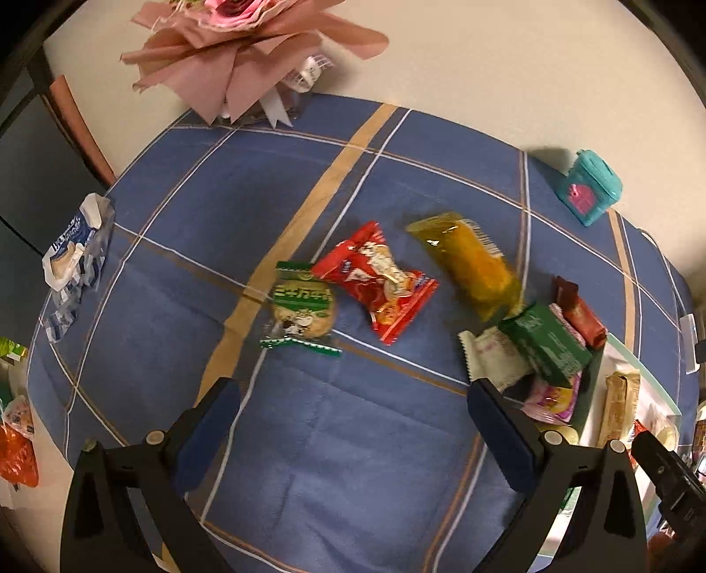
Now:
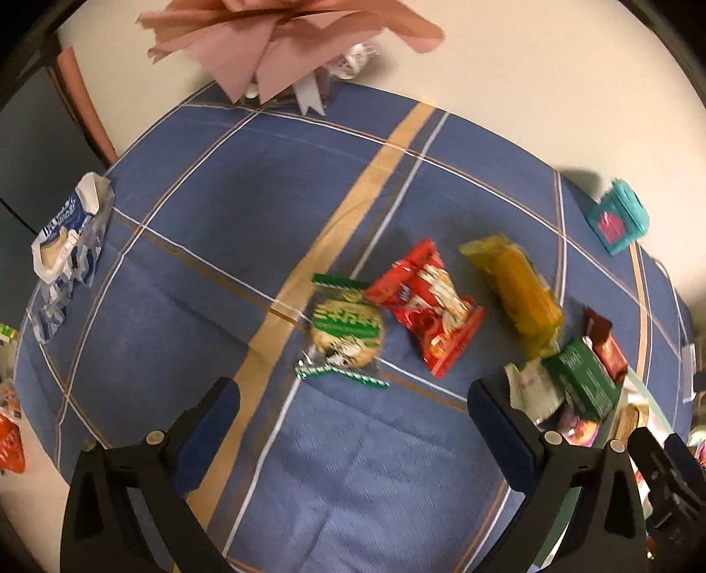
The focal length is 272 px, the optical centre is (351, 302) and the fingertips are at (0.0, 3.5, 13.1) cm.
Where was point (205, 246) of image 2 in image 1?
[191, 248]
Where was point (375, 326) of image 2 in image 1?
[326, 299]
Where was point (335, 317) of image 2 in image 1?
[291, 294]
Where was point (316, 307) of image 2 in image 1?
[276, 287]
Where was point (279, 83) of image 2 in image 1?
[244, 104]
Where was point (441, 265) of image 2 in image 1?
[381, 241]
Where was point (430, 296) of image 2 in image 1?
[369, 267]
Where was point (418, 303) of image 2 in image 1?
[358, 274]
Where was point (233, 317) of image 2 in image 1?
[212, 303]
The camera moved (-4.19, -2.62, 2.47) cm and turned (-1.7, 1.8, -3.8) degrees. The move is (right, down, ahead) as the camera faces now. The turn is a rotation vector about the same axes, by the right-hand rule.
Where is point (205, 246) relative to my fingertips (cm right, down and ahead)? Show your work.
Same point in image 1: (191, 248)
Lens distortion: too large to triangulate
Depth ≈ 21.9 cm
Right of the camera ≈ -13.4 cm
Down from the camera ≈ -5.1 cm
Offset = (right, down, depth) − fingertips = (-13.4, -5.1, 21.9) − (0.0, 3.5, 13.1) = (-13.4, -8.6, 8.8) cm
Between the fingers? no
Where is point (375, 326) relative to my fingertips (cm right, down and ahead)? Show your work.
Same point in image 1: (326, 299)
Lens distortion: small
Corrected for the turn = (326, 299) rotated by (1.7, -1.8, 3.8) degrees = (318, 289)
Disparity in x = 318 − 375 = -57 px
Pixels from centre = 318 − 351 = -33 px
Depth = (focal length × move right − pixels from centre × move ahead) ÷ disparity = (272 × (-4.19) − (-33) × 2.47) ÷ (-57) = (-1139.68 − (-81.51)) ÷ (-57) = -1058.17 ÷ (-57) = 18.6 cm
Right of the camera = (x − centre x) × depth ÷ focal length = (375 − 351) × 18.6 ÷ 272 = 1.6 cm
Down from the camera = (y − centre y) × depth ÷ focal length = (326 − 302) × 18.6 ÷ 272 = 1.6 cm
Offset = (right, down, depth) − fingertips = (1.6, 1.6, 18.6) − (0.0, 3.5, 13.1) = (1.6, -1.9, 5.5) cm
Between the fingers? no
